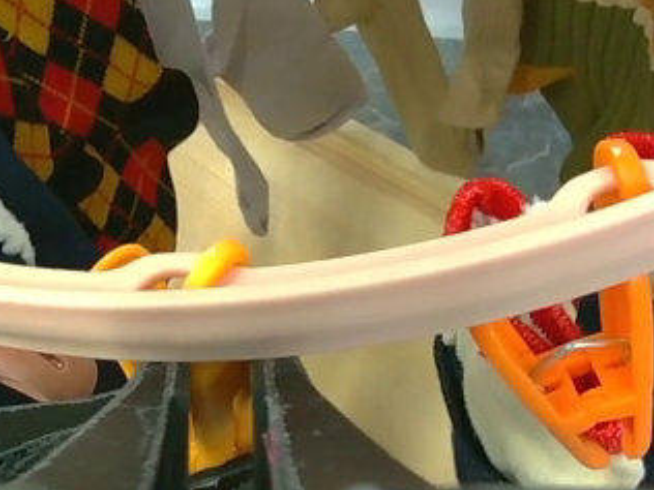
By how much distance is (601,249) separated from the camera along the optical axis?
10.9 cm

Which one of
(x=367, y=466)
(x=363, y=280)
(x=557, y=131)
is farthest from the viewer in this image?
(x=557, y=131)

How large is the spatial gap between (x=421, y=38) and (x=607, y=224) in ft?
1.285

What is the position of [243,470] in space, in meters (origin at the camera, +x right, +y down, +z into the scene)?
(-0.016, 0.044, 0.157)

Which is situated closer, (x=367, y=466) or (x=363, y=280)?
(x=367, y=466)

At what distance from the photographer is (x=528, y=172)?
2.041 feet

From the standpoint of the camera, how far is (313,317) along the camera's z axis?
11.1 cm

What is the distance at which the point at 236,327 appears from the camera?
0.366ft

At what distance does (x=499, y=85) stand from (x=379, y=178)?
182 mm

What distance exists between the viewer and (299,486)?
7.7 cm

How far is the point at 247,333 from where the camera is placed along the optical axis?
0.369ft

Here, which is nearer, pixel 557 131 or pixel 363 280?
pixel 363 280

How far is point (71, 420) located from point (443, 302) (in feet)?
0.302

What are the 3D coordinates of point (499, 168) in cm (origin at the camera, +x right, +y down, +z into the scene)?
(12.9, -5.8, 63.0)

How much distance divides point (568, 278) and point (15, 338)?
0.078 metres

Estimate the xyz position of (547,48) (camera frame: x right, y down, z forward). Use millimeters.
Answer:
(113, -102, 431)

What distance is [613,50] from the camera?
40.6 centimetres

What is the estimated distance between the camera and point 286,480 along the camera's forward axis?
80mm

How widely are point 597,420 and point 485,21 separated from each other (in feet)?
1.004

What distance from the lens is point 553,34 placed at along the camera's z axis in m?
0.422

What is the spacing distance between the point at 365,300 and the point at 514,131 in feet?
1.847

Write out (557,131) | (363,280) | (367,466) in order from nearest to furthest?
1. (367,466)
2. (363,280)
3. (557,131)
